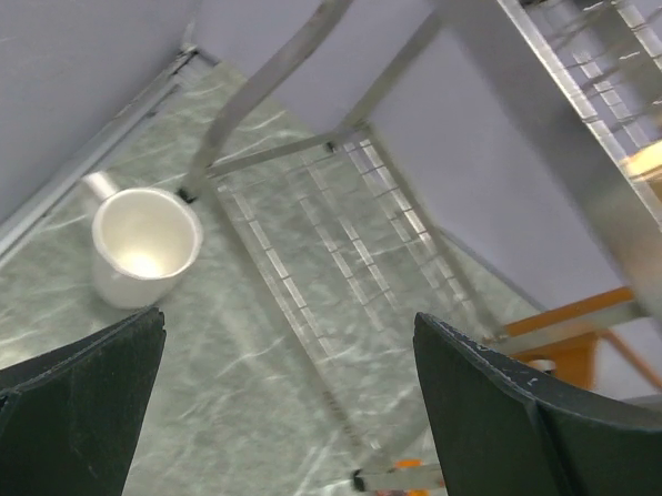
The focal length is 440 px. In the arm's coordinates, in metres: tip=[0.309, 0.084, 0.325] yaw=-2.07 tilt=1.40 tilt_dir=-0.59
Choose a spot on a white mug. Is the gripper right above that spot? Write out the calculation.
White mug: at (147, 235)
Where the gripper would land: (132, 430)
Error right in the image ≈ -0.029 m (as if seen from straight overhead; perspective puts the point's pixel right of the landing spot)
Error up in the image ≈ 0.160 m
Image right, in the arm's axes = (cos(yaw), sin(yaw)) = (cos(-2.07), sin(-2.07)) = (-0.479, -0.878)
Image up, in the arm's axes = (-sin(yaw), cos(yaw)) = (0.878, -0.479)
Move = error right × image right + error up × image up = -0.029 × (-0.479, -0.878) + 0.160 × (0.878, -0.479) = (0.154, -0.051) m
Target = tip + move = (0.309, 0.084) + (0.154, -0.051) = (0.463, 0.033) m
Length of the move = √(0.154² + (-0.051)²) = 0.162 m
Lined up (within 0.02 m)? 0.162 ≥ 0.02, so no
